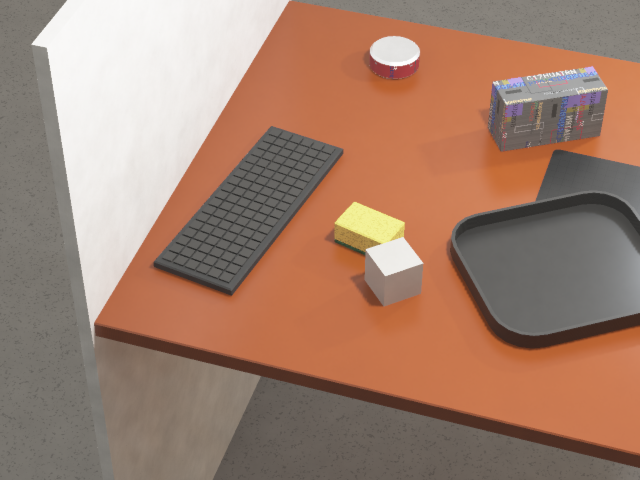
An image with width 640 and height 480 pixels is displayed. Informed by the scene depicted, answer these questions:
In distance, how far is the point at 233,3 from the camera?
2258mm

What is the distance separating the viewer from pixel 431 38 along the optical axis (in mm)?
2474

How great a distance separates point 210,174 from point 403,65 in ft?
1.31

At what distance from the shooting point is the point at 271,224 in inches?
82.25

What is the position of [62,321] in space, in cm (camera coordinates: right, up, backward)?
(-56.0, -17.7, -306.2)

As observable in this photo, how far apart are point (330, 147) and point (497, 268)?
0.36 m

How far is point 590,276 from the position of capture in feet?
6.65

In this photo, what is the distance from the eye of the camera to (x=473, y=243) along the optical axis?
2.08m

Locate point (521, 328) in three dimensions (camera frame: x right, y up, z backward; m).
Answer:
(0.279, -0.123, -1.950)

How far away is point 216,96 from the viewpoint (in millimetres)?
2274

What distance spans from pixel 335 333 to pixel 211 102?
50.5cm

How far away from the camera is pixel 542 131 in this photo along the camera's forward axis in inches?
87.97

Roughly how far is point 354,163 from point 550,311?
1.398 feet

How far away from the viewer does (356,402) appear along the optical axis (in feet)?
9.50

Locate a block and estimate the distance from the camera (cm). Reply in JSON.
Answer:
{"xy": [393, 271], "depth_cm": 195.4}

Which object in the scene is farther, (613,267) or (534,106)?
(534,106)

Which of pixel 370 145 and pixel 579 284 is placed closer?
pixel 579 284

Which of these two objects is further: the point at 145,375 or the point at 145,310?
the point at 145,375

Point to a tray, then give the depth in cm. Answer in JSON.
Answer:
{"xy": [553, 267], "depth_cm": 204.0}
